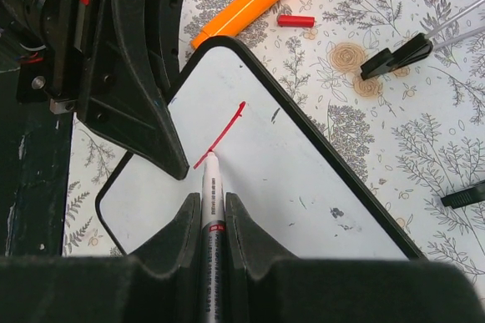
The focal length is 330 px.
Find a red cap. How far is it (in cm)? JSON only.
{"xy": [300, 21], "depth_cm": 38.3}
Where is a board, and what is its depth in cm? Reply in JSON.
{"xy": [293, 183], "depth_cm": 17.3}
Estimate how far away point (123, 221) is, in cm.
27.4
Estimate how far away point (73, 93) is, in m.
0.220
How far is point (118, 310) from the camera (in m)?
0.031
